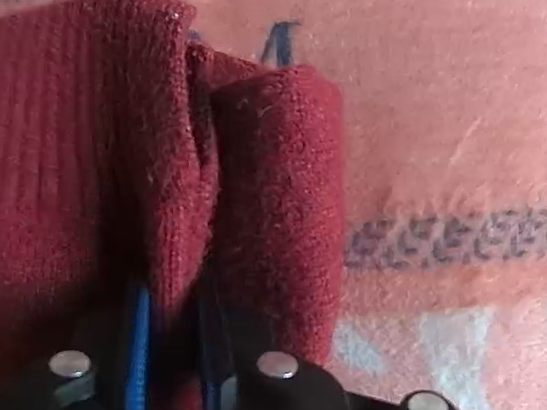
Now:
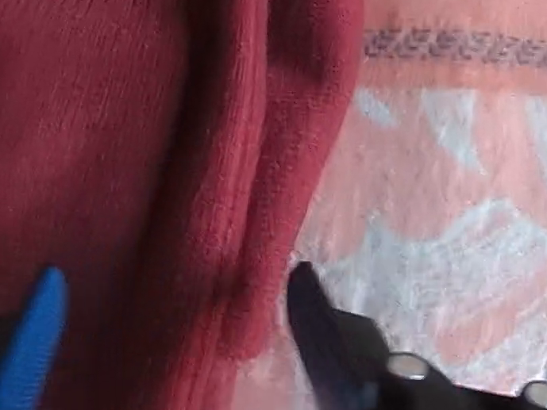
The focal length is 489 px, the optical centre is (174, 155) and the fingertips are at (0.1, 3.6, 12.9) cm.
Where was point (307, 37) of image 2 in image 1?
[259, 289]
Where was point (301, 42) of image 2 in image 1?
[251, 295]
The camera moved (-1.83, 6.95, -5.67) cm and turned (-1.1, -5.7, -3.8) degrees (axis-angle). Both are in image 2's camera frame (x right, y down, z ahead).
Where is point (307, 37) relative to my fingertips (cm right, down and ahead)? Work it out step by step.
Same point in image 1: (259, 289)
Lens distortion: small
Without the rotation = (259, 289) rotated by (1.1, 5.7, 3.8) degrees = (301, 289)
Parallax in y = 289 − 37 = 252 px
Pixels from centre = 289 − 155 = 134 px
Depth = (focal length × move down − pixels from centre × move ahead) ÷ parallax = (489 × 6.95 − 134 × (-5.67)) ÷ 252 = (3398.55 − (-759.78)) ÷ 252 = 4158.33 ÷ 252 = 16.5 cm
Right of the camera ≈ 4.7 cm
Down from the camera ≈ -4.2 cm
From the fingertips = (right, down, depth) − fingertips = (4.7, -4.2, 16.5) − (0.1, 3.6, 12.9) = (4.6, -7.8, 3.6) cm
Between the fingers? no
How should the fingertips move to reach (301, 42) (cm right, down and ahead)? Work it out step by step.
Same point in image 1: (251, 295)
Lens distortion: small
Without the rotation = (251, 295) rotated by (1.1, 5.7, 3.8) degrees = (292, 294)
Parallax in y = 294 − 42 = 252 px
Pixels from centre = 294 − 155 = 139 px
Depth = (focal length × move down − pixels from centre × move ahead) ÷ parallax = (489 × 6.95 − 139 × (-5.67)) ÷ 252 = (3398.55 − (-788.13)) ÷ 252 = 4186.68 ÷ 252 = 16.6 cm
Right of the camera ≈ 4.5 cm
Down from the camera ≈ -4.0 cm
From the fingertips = (right, down, depth) − fingertips = (4.5, -4.0, 16.6) − (0.1, 3.6, 12.9) = (4.4, -7.6, 3.7) cm
Between the fingers? no
